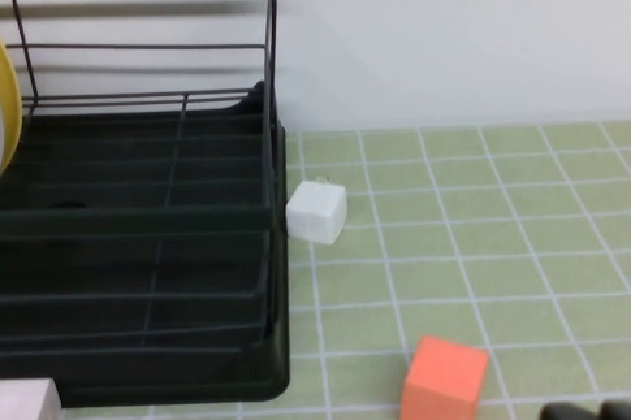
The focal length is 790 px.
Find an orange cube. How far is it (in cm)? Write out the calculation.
Pixel: (441, 393)
Edge pixels: (406, 379), (477, 398)
Apparent size = sqrt((477 - 406)**2 + (398 - 379)**2) = 73 px
Actual size ~ 3.7 cm
Distance = focal length * actual size / apparent size = 790 * 3.7 / 73 = 40.0 cm
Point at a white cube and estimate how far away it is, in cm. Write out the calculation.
Pixel: (316, 206)
Edge pixels: (311, 241), (321, 182)
Apparent size = sqrt((321 - 311)**2 + (241 - 182)**2) = 60 px
Actual size ~ 4.4 cm
Distance = focal length * actual size / apparent size = 790 * 4.4 / 60 = 57.9 cm
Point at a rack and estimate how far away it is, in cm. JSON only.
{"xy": [117, 267], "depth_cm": 50.2}
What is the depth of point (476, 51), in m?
0.65
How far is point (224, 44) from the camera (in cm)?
63.7
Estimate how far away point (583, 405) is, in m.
0.44
